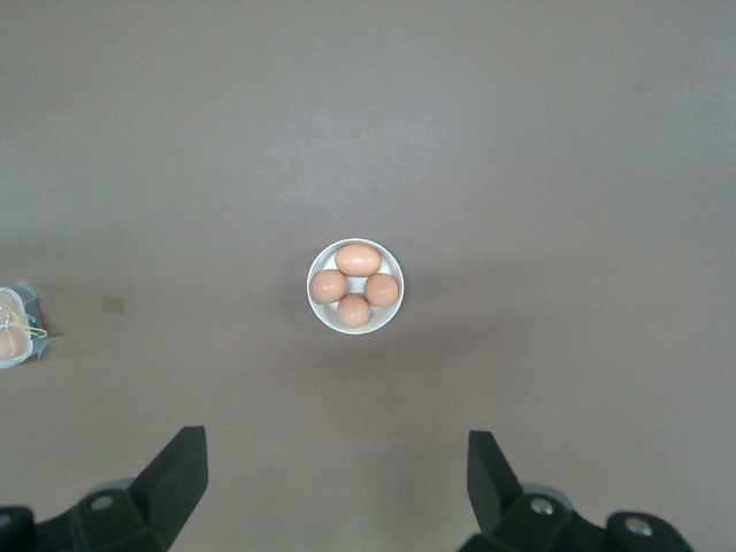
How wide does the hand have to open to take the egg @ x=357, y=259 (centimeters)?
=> about 4.0 centimeters
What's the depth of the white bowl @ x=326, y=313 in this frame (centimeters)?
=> about 56.0 centimeters
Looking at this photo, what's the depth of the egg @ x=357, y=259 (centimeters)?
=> about 54.5 centimeters
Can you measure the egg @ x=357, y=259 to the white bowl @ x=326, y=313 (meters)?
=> about 0.079 meters
